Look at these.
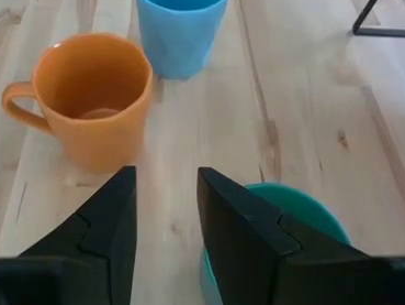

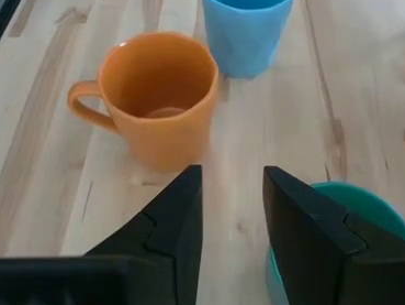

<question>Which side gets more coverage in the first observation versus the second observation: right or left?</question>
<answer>Right</answer>
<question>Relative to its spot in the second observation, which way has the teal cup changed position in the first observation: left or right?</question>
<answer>Left</answer>
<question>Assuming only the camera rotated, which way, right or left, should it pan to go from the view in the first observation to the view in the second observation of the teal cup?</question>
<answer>Left</answer>
